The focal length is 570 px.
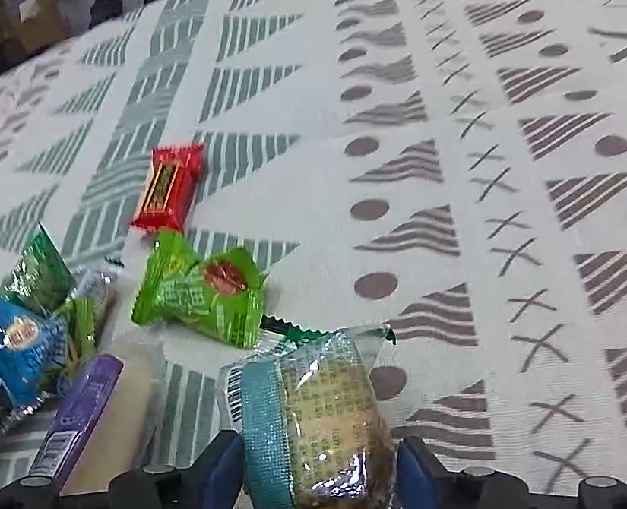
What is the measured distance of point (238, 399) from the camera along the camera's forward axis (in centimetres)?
13.9

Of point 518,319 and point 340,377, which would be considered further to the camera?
point 518,319

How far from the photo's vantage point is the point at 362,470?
120 millimetres

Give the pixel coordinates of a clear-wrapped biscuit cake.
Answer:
(324, 431)

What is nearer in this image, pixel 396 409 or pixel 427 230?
pixel 396 409

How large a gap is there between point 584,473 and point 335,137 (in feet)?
0.707

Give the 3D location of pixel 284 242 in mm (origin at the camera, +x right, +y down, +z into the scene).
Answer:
(-13, -6, 266)

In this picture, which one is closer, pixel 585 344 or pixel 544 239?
pixel 585 344

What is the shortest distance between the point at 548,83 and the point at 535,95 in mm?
13

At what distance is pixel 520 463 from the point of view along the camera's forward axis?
0.540 feet

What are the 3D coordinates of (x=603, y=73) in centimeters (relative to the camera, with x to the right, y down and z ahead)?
(15.8, -10.3, 27.3)

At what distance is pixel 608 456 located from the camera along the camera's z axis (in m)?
0.155

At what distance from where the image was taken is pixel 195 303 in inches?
9.06

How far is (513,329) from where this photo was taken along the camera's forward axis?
19.9 centimetres

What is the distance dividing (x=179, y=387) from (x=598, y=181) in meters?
0.203

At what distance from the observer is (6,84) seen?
0.586m

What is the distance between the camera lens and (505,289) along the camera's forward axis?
0.212 m
